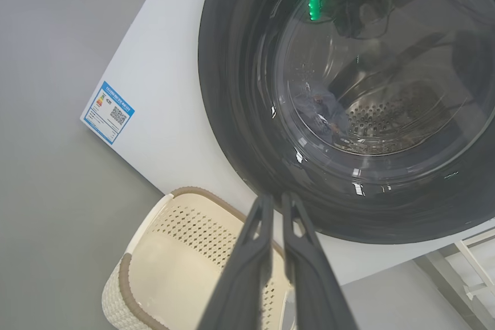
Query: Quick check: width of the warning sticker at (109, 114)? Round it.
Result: about 7 centimetres
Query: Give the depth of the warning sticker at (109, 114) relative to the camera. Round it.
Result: about 48 centimetres
